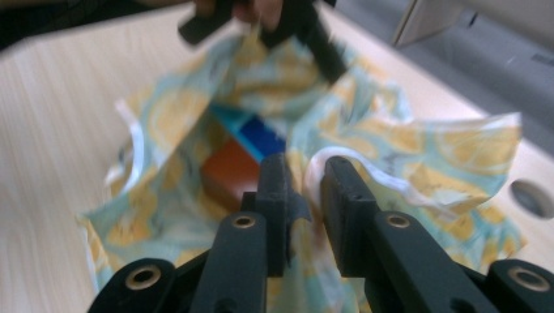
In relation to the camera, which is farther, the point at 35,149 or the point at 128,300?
the point at 35,149

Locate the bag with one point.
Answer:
(450, 153)

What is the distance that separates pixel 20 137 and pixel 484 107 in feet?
5.59

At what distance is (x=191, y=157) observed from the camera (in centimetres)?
26.8

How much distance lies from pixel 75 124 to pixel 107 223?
6.44 inches

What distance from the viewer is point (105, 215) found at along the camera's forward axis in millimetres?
213

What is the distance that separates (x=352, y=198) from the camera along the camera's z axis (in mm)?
67

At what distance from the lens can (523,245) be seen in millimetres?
264

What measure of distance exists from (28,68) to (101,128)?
154mm

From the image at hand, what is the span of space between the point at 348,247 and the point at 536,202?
0.35m

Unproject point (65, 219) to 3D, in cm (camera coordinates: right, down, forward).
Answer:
(-18.6, 5.6, 24.9)

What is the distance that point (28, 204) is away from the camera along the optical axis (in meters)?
0.26

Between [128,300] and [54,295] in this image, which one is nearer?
[128,300]

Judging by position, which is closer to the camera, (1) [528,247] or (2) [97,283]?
(2) [97,283]

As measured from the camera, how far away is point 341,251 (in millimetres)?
71

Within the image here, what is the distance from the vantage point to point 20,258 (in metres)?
0.23

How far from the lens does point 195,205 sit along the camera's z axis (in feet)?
0.85

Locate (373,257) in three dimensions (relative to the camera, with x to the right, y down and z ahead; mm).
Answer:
(22, 23, 65)
